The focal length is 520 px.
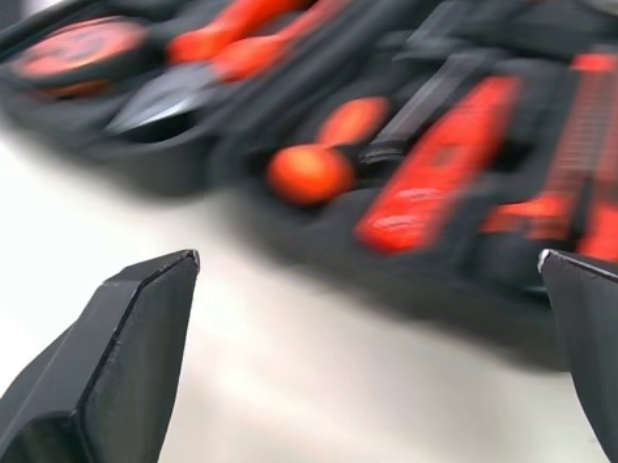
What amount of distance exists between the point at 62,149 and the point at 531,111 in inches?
7.20

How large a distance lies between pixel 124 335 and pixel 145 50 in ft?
0.654

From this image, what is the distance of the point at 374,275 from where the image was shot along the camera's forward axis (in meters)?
0.139

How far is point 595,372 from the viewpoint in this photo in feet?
0.267

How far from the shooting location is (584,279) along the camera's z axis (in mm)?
85

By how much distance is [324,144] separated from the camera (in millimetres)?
181

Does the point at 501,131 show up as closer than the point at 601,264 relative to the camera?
No

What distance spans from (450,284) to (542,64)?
13.0 cm

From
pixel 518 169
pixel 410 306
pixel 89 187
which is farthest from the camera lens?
pixel 89 187

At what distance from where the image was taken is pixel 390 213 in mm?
155

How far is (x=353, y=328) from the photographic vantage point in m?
0.155

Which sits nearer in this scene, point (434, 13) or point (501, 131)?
point (501, 131)

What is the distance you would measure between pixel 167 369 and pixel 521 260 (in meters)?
0.106

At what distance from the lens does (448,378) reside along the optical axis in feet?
0.457

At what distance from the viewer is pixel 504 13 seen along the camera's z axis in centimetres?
24.6

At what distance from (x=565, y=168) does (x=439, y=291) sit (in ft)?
0.245

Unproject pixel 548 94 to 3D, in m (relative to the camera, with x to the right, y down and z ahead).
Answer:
(0.093, -0.053, 0.199)

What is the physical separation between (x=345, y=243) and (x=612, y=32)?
0.605 feet

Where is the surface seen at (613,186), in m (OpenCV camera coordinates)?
(0.099, -0.015, 0.164)

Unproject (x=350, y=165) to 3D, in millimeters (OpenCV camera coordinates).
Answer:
(15, -23, 180)

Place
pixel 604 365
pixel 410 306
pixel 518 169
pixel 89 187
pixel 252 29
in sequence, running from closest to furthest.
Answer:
pixel 604 365 → pixel 410 306 → pixel 518 169 → pixel 89 187 → pixel 252 29

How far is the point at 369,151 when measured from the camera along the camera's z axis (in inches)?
7.30

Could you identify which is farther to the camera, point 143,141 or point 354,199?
point 143,141
